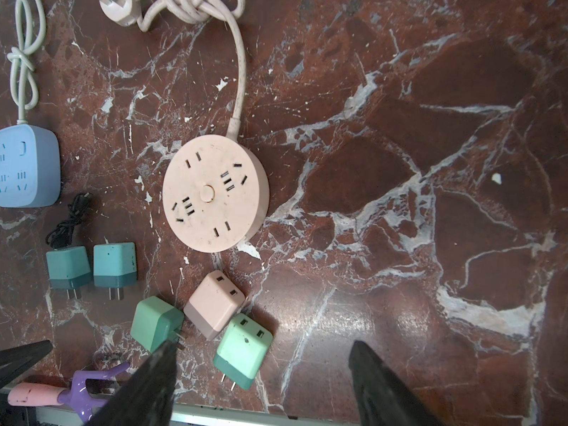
The round power strip seen at 216,184 has a depth from the camera of 22 cm.
In reality, the blue square socket block seen at 114,256 is 4 cm wide.
